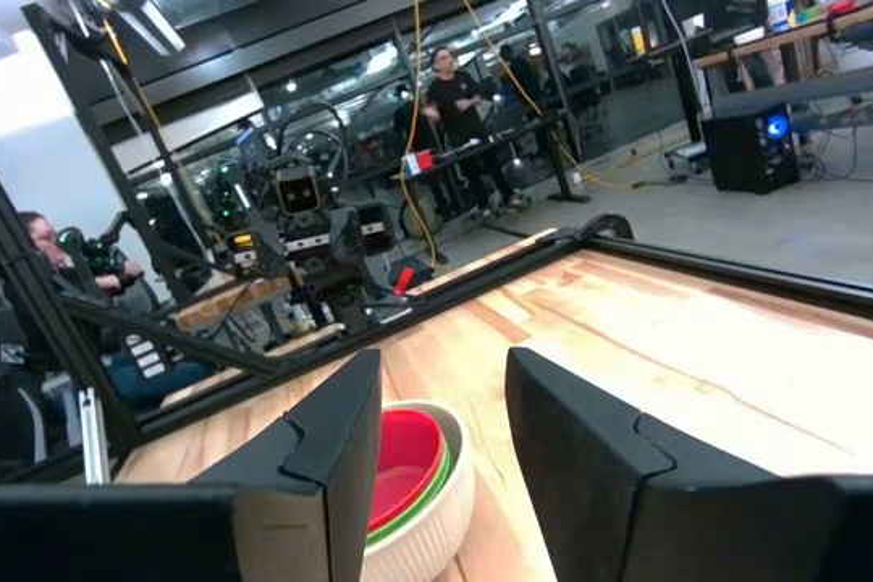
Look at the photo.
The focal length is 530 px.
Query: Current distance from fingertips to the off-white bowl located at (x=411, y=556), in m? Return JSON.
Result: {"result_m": 0.22}
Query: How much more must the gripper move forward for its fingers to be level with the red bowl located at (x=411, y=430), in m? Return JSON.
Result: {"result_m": 0.22}
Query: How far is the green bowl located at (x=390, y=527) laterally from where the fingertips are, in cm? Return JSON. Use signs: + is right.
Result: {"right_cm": -2}
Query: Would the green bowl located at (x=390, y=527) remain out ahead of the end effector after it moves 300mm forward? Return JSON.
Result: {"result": false}
